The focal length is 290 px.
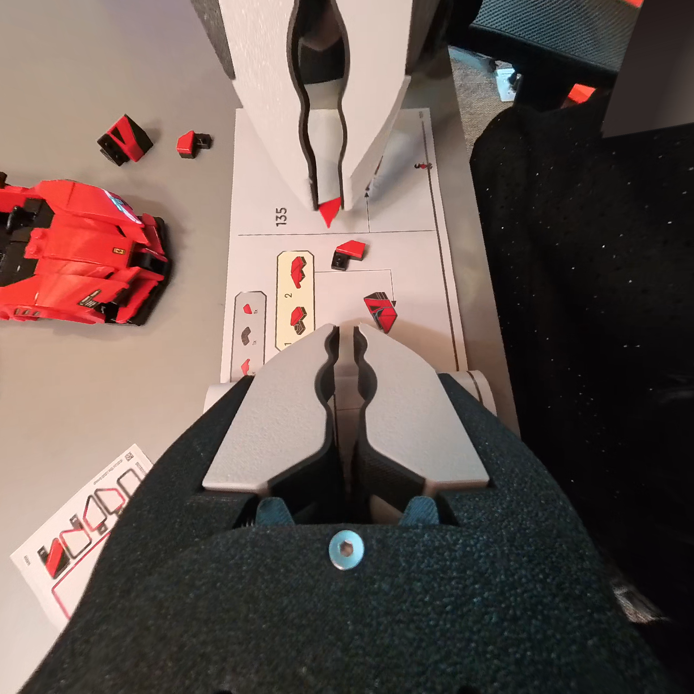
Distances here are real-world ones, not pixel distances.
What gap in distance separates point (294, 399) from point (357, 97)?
4.61 inches

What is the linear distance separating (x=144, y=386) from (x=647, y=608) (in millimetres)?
280

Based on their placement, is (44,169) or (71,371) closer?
(71,371)

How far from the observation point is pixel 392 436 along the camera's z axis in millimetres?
74

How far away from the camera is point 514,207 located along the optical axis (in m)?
0.184

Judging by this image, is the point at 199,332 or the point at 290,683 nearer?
the point at 290,683

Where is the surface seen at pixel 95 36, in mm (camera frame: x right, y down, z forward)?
(-174, -214, 201)

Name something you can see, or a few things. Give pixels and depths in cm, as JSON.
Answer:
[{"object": "sticker sheet", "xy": [75, 534], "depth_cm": 13.1}, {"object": "instruction booklet", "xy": [410, 247], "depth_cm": 17.0}, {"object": "car", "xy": [81, 256], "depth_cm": 13.7}]

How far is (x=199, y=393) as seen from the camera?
5.83 inches

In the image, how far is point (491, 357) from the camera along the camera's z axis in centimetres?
15.6

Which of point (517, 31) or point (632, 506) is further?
point (517, 31)

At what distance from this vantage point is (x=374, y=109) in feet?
0.378

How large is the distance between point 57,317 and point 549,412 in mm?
248

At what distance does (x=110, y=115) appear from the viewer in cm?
18.6

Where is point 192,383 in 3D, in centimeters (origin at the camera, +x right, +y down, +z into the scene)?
(-7.9, 1.9, 14.9)

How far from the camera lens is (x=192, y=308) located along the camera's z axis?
0.521 ft

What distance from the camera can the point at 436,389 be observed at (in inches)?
3.51

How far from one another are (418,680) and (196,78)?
0.966 feet
